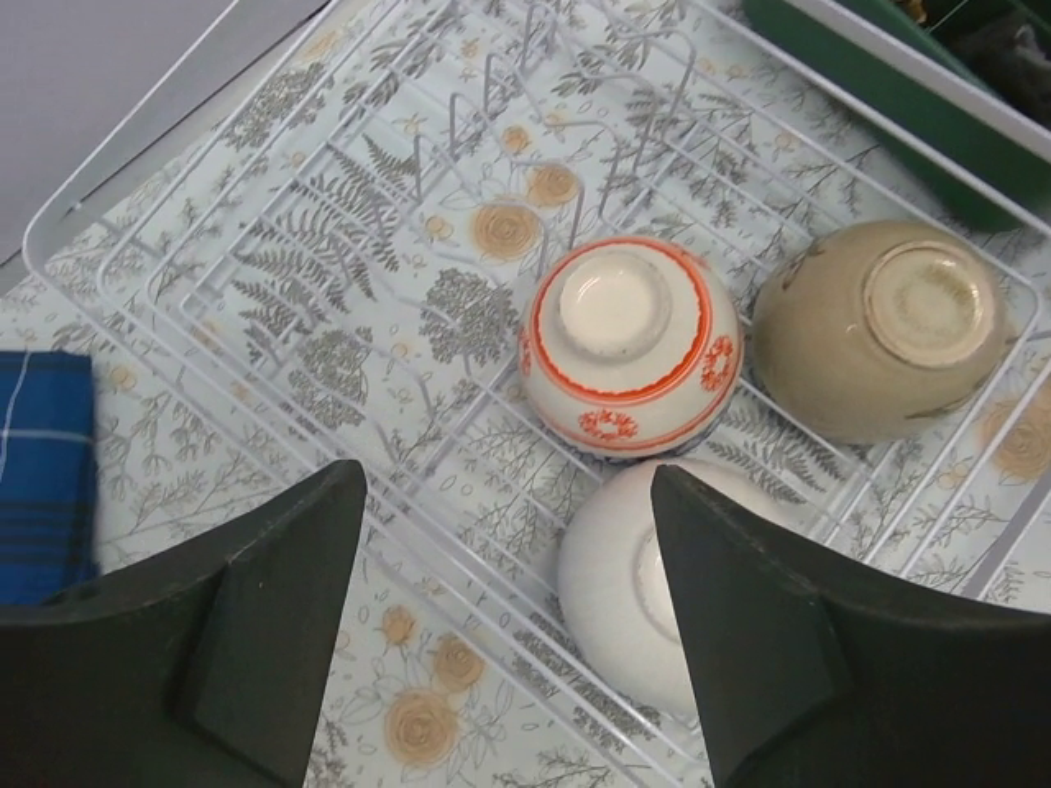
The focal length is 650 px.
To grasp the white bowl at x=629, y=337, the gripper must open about 0.10 m.
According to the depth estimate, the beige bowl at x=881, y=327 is 0.28 m from the camera.
